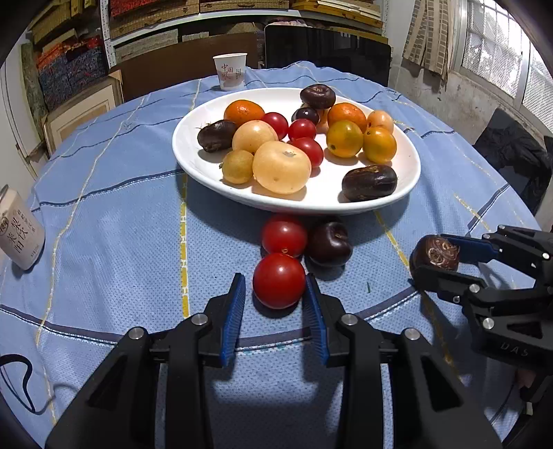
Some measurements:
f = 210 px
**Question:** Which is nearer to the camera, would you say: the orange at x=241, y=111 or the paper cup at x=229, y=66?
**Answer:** The orange

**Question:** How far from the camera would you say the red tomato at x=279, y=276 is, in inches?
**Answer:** ~4.1 in

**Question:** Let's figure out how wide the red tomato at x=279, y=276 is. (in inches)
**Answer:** ~1.1 in

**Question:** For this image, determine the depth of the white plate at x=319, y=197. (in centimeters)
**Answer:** ~16.3 cm

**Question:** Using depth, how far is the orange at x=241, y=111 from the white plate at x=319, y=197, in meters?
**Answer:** ~0.120 m

